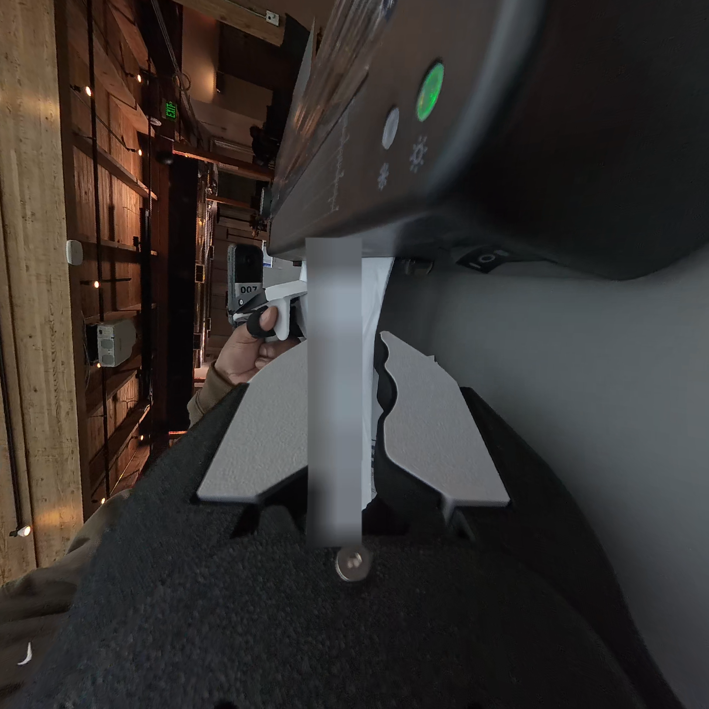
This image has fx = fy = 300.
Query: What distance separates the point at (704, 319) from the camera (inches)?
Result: about 2.5 inches
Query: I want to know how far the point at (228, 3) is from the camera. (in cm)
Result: about 299.2 centimeters
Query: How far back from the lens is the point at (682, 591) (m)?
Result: about 0.064 meters
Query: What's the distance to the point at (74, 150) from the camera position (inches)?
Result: about 145.0 inches
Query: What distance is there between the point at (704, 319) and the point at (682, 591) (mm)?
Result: about 58 millimeters
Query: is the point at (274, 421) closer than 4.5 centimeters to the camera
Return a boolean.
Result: false
